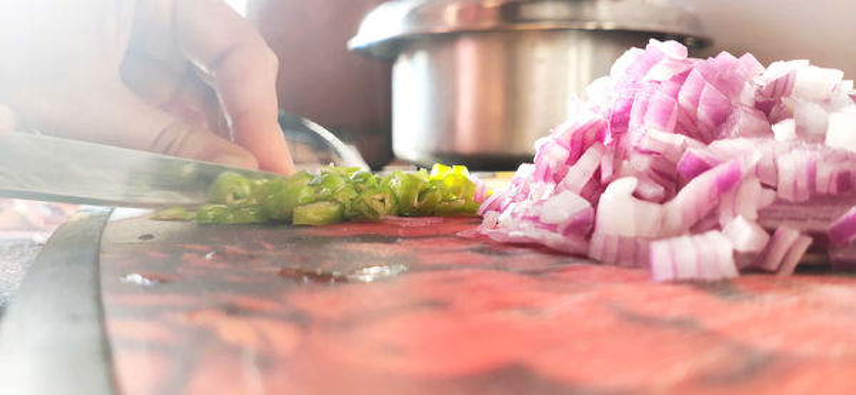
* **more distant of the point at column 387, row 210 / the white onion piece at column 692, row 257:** the point at column 387, row 210
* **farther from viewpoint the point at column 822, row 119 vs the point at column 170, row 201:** the point at column 170, row 201
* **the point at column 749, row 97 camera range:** 26.8 cm
